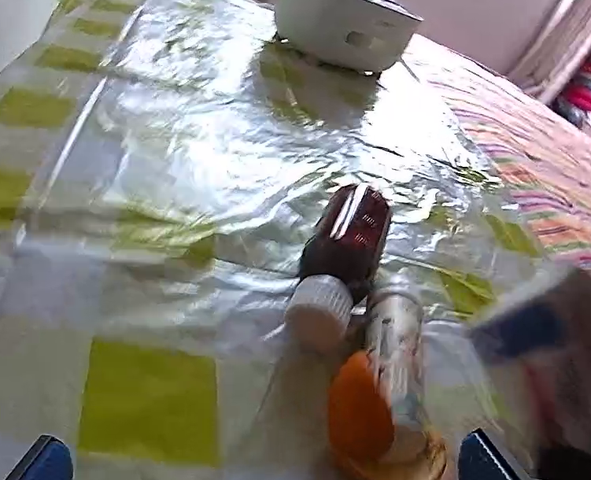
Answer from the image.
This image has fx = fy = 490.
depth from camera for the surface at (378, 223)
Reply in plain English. I'd estimate 10.8 inches.
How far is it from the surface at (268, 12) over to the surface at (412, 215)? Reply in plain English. My estimate is 23.0 inches.
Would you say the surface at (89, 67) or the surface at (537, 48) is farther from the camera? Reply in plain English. That's the surface at (537, 48).
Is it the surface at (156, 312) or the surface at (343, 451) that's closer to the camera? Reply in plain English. Should be the surface at (343, 451).
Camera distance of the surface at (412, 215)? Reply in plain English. Roughly 15.8 inches.
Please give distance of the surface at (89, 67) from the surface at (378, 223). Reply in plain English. Somewhere around 11.8 inches.
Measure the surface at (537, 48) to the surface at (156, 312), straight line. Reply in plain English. Around 121.5 inches, point to point.
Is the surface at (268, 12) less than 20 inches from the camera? Nope.
